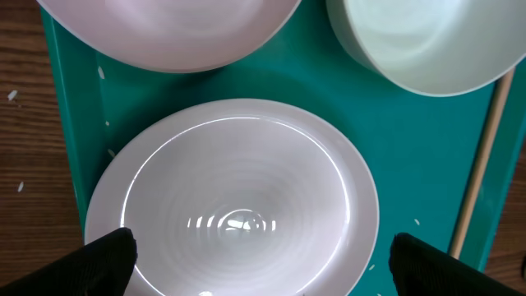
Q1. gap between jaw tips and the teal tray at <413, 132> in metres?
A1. 0.155

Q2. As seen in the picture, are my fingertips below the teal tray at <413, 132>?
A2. yes

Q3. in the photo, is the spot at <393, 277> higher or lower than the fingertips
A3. lower

